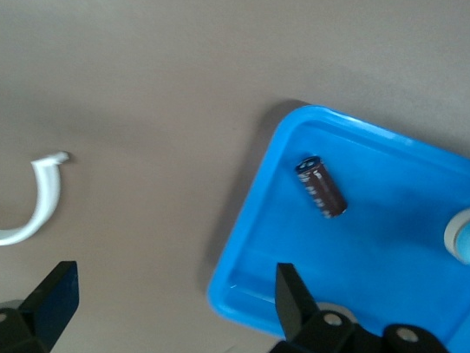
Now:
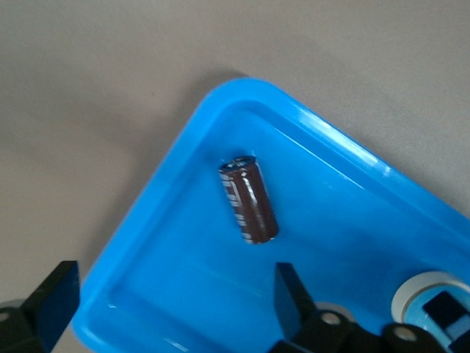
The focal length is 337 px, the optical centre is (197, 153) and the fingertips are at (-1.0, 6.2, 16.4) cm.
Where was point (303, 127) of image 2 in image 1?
[348, 128]
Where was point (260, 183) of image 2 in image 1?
[327, 174]
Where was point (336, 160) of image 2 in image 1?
[376, 144]
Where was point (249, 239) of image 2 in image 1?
[328, 215]
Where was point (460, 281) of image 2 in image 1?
out of view
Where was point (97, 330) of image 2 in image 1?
[229, 305]
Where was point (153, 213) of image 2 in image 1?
[258, 213]
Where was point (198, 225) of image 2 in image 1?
[286, 214]
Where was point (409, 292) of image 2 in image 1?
[455, 227]
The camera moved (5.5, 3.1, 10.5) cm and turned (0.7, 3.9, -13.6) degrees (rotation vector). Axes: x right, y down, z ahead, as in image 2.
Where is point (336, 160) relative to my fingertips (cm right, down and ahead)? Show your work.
Match in image 1: (376, 144)
Lens distortion: small
With the camera's turn undone = (376, 144) rotated by (-0.7, -3.9, 13.6) degrees = (345, 187)
Disparity in y = 187 − 160 = 27 px
Pixels from centre = 187 − 153 = 34 px
Depth = (focal length × move down − pixels from centre × move ahead) / disparity = (337 × 3.1 − 34 × 10.5) / 27 = (1044.7 − 357) / 27 = 687.7 / 27 = 25.5 cm
Right of the camera = (x − centre x) × depth / focal length = (336 − 197) × 25.5 / 337 = 10.5 cm
Down from the camera = (y − centre y) × depth / focal length = (160 − 153) × 25.5 / 337 = 0.5 cm
Offset = (right, down, depth) − fingertips = (10.5, 0.5, 25.5) − (-1.0, 6.2, 16.4) = (11.5, -5.7, 9.1) cm
Would the fingertips close on that exact spot? no
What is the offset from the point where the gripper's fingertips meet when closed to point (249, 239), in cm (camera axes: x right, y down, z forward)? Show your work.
Match in image 1: (328, 215)
Lens distortion: small
With the camera's turn undone = (328, 215) rotated by (-0.7, -3.9, 13.6) degrees = (285, 244)
Disparity in x = 285 − 249 = 36 px
Pixels from centre = 285 − 197 = 88 px
Depth = (focal length × move right − pixels from centre × move ahead) / disparity = (337 × 5.5 − 88 × 10.5) / 36 = (1853.5 − 924) / 36 = 929.5 / 36 = 25.8 cm
Right of the camera = (x − centre x) × depth / focal length = (249 − 197) × 25.8 / 337 = 4.0 cm
Down from the camera = (y − centre y) × depth / focal length = (239 − 153) × 25.8 / 337 = 6.6 cm
Offset = (right, down, depth) − fingertips = (4.0, 6.6, 25.8) − (-1.0, 6.2, 16.4) = (5.0, 0.4, 9.4) cm
Would the fingertips close on that exact spot? no
